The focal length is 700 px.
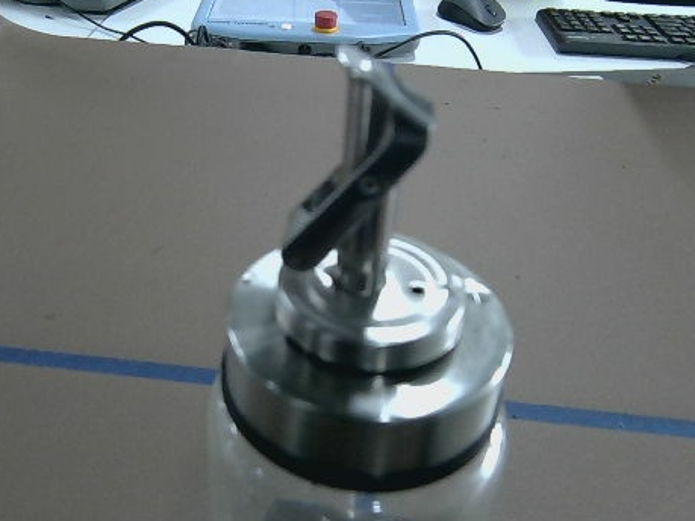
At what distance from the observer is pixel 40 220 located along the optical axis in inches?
16.37

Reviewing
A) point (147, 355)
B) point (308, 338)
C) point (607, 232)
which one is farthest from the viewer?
point (607, 232)

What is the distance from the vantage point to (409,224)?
0.446 meters

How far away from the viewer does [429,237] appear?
0.437 metres

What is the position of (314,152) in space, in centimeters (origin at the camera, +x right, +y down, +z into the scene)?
(-2.4, -7.9, 51.0)

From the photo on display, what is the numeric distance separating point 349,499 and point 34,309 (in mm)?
288

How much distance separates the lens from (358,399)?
11.0cm

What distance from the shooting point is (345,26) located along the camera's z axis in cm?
92.4

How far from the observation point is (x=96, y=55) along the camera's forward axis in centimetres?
61.6

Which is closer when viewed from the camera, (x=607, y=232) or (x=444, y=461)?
(x=444, y=461)

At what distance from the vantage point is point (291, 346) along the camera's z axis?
0.116m

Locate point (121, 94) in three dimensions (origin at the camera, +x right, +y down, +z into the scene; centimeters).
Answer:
(-18.4, -13.5, 56.1)

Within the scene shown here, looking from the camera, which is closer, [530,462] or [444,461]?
[444,461]

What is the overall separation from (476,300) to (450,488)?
0.033 m

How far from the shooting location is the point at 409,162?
4.09 inches

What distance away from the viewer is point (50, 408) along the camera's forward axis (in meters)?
0.306

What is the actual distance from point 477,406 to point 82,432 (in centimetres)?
23.3

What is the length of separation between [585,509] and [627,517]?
0.055ft

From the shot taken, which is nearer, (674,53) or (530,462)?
(530,462)

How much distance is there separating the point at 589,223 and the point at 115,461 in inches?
12.87

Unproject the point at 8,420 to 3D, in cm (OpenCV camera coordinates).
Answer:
(-15.0, 7.1, 29.9)

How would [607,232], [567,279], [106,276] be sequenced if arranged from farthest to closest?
1. [607,232]
2. [567,279]
3. [106,276]

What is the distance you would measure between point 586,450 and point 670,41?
84.7cm
